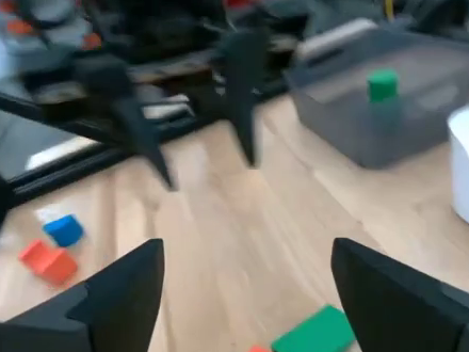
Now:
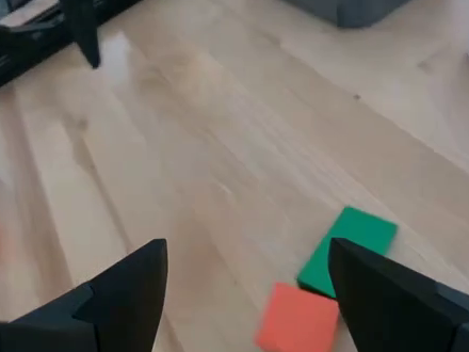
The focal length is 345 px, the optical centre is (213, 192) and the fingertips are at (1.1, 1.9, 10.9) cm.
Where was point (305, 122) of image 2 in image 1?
[315, 234]
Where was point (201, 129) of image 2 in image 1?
[239, 227]
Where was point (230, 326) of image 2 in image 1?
out of view
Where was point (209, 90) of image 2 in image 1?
[252, 198]
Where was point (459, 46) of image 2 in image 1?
[449, 198]
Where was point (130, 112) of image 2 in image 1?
[191, 204]
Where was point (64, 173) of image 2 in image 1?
[133, 240]
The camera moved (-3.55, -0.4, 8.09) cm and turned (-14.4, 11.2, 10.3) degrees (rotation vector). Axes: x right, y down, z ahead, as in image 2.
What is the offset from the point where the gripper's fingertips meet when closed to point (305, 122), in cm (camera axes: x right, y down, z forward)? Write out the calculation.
In image 1: (315, 234)
Lens distortion: small
Without the rotation = (315, 234) rotated by (14.4, -11.2, -10.3) degrees = (243, 135)
Disparity in x = 243 - 305 = -62 px
Pixels from centre = 243 - 213 = 30 px
Depth = (focal length * move right - pixels from centre * move ahead) / disparity = (345 * (-3.55) - 30 * 8.09) / (-62) = (-1224.75 - 242.7) / (-62) = -1467.45 / (-62) = 23.7 cm
Right of the camera = (x - centre x) * depth / focal length = (305 - 213) * 23.7 / 345 = 6.3 cm
Down from the camera = (y - centre y) * depth / focal length = (122 - 192) * 23.7 / 345 = -4.8 cm
Offset = (right, down, depth) - fingertips = (6.3, -4.8, 23.7) - (1.1, 1.9, 10.9) = (5.2, -6.7, 12.8) cm
Would the fingertips close on that exact spot? no
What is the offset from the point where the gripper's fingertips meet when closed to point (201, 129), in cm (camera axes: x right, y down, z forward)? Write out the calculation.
In image 1: (239, 227)
Lens distortion: small
Without the rotation = (239, 227) rotated by (14.4, -11.2, -10.3) degrees = (169, 141)
Disparity in x = 169 - 201 = -32 px
Pixels from centre = 169 - 213 = -44 px
Depth = (focal length * move right - pixels from centre * move ahead) / disparity = (345 * (-3.55) - (-44) * 8.09) / (-32) = (-1224.75 - (-355.96)) / (-32) = -868.79 / (-32) = 27.1 cm
Right of the camera = (x - centre x) * depth / focal length = (201 - 213) * 27.1 / 345 = -0.9 cm
Down from the camera = (y - centre y) * depth / focal length = (129 - 192) * 27.1 / 345 = -4.9 cm
Offset = (right, down, depth) - fingertips = (-0.9, -4.9, 27.1) - (1.1, 1.9, 10.9) = (-2.0, -6.8, 16.2) cm
Would the fingertips close on that exact spot? no
